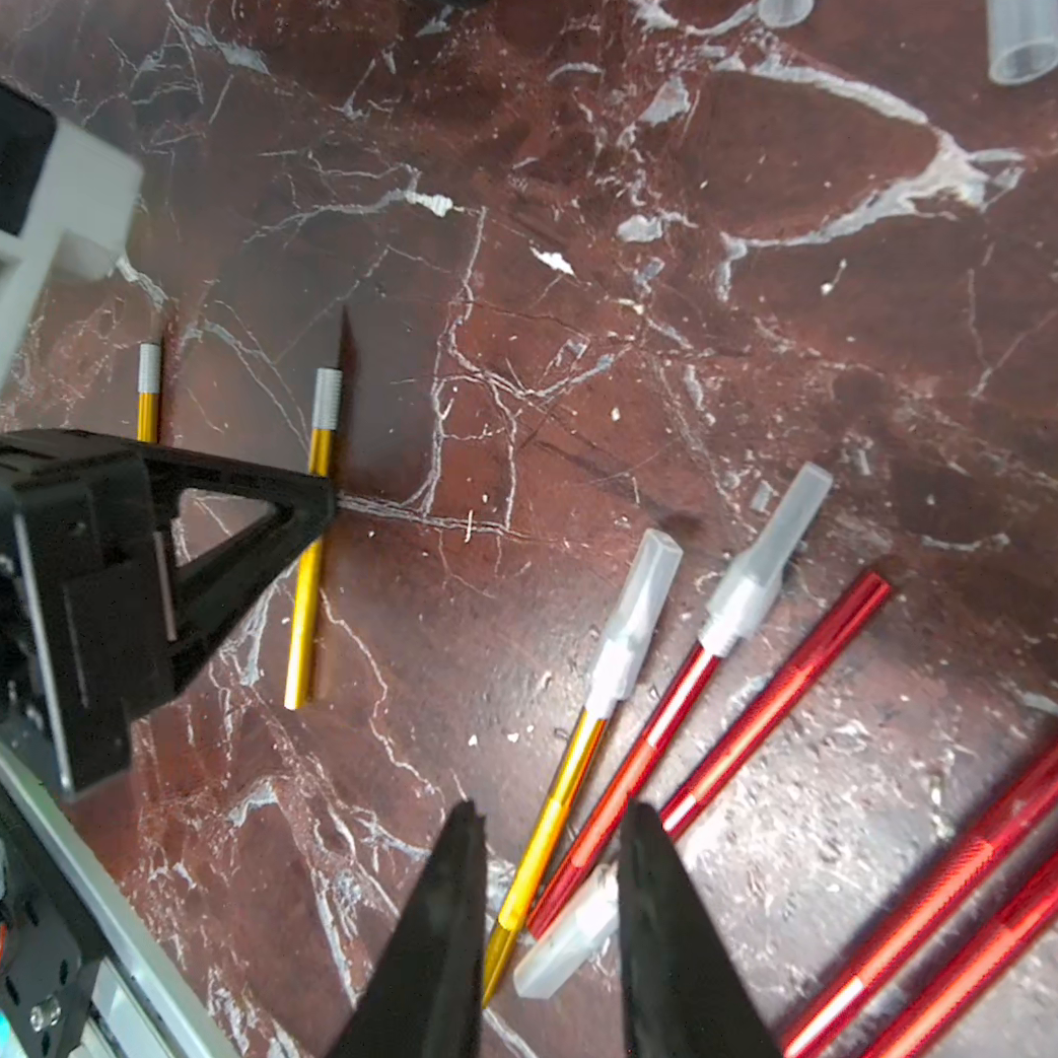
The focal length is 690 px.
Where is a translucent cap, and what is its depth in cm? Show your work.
Position in the image: (634, 620)
Edges: (596, 718), (664, 534)
Size in the image = sqrt((664 - 596)**2 + (718 - 534)**2) = 196 px
Real size ~ 4.9 cm
Depth = focal length * real size / size in the image = 690 * 4.9 / 196 = 17.3 cm
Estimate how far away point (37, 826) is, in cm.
34.1
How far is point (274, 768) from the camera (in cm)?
25.5
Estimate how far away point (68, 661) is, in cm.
14.8
